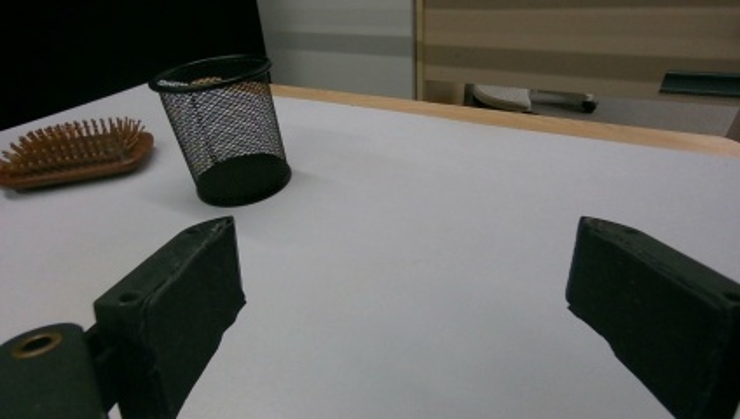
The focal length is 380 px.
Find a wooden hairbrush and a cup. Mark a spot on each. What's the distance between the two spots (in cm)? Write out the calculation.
Wooden hairbrush: pixel (72, 152), depth ≈ 37.8 cm
Cup: pixel (213, 91), depth ≈ 25.8 cm
Difference in the image plane ≈ 19.4 cm
Depth difference = 37.8 - 25.8 = 12.0 cm
Straight-line distance = sqrt(difference in the image plane^2 + depth difference^2) = sqrt(19.4^2 + 12.0^2) = 22.8 cm
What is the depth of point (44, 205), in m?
0.333
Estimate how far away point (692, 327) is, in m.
0.065
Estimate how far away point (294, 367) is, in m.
0.186
